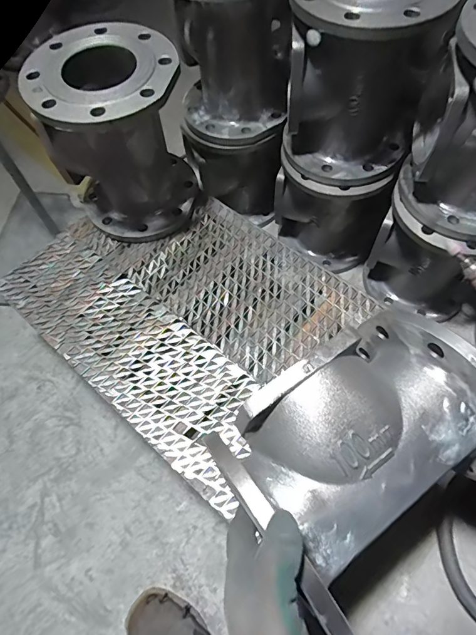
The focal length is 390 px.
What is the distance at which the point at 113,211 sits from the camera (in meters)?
0.711

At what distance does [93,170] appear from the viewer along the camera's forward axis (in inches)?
25.51

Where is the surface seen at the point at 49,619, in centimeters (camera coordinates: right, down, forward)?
(-29.9, 47.8, 61.5)

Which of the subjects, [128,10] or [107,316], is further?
[128,10]

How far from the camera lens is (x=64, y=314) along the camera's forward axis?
63.9 centimetres

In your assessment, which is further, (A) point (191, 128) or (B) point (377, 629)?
(A) point (191, 128)

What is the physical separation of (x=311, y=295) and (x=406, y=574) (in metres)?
0.470

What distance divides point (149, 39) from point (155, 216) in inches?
10.31

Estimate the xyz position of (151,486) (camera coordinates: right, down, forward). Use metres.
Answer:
(-0.155, 0.304, 0.702)

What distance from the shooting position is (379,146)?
0.726 m

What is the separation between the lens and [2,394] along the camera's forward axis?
2.593 feet

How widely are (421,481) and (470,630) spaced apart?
42.6cm

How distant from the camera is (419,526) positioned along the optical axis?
643 mm

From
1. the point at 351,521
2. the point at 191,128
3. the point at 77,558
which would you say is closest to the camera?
the point at 351,521

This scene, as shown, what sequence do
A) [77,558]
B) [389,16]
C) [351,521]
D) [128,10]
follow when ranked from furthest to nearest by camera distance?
[128,10], [77,558], [389,16], [351,521]

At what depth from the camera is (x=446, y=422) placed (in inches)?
14.49

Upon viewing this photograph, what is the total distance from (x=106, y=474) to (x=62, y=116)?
23.09 inches

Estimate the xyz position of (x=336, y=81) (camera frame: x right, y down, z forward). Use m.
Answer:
(0.141, -0.340, 0.561)

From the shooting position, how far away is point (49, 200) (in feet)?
3.280

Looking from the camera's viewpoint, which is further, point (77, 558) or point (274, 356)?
point (77, 558)

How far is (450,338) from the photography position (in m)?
0.360

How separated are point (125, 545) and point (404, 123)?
0.888 m

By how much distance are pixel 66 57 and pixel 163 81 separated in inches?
5.99
